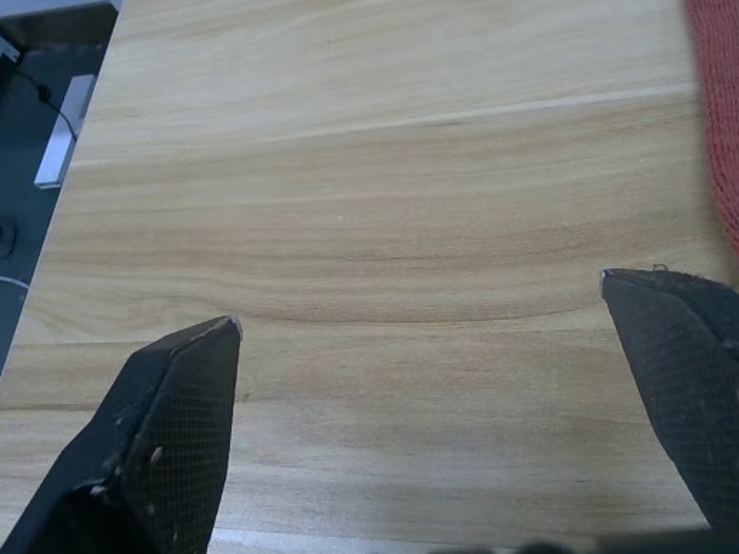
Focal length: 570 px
| distance from camera to pixel (676, 420) | 3.2 inches. |
| distance from camera to pixel (252, 44) | 9.6 inches. |
| distance from camera to pixel (240, 3) | 10.3 inches. |
| distance from camera to pixel (112, 234) | 8.6 inches. |
| distance from camera to pixel (386, 461) | 6.0 inches. |
| distance from camera to pixel (306, 2) | 9.8 inches. |
